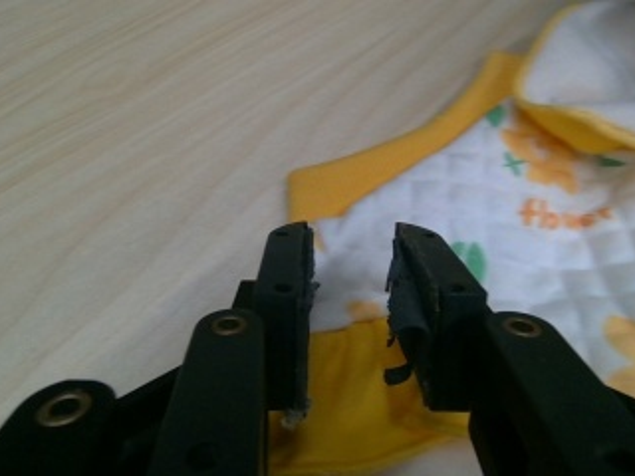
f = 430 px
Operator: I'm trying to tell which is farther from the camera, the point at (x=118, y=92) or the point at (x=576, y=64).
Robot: point at (x=118, y=92)
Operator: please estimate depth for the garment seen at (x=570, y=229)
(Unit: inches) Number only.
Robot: 5.5
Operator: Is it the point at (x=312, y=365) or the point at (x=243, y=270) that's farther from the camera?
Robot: point at (x=243, y=270)
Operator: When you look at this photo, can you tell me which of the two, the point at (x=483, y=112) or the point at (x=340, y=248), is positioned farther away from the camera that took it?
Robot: point at (x=483, y=112)
